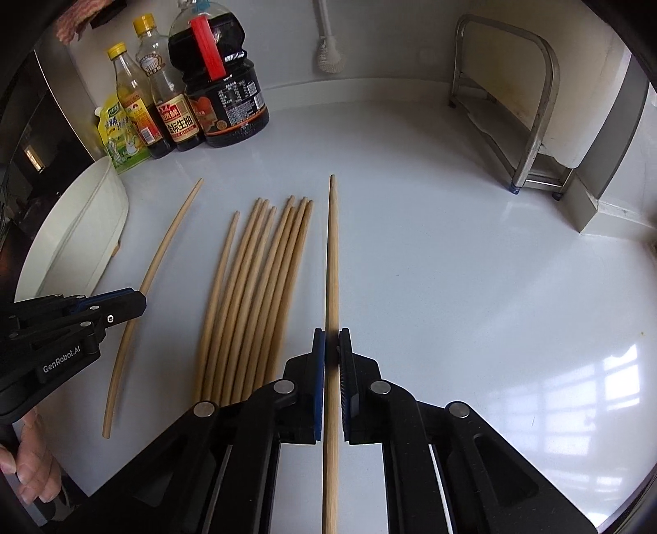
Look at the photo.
[request] depth from camera for point (x=207, y=127)
Answer in mm. Digits only.
[reply] 269
[request] depth from camera for point (x=230, y=103)
Answer in mm. Digits only.
[reply] 243
[request] depth from camera for point (x=464, y=396)
Answer in mm. Digits only.
[reply] 128
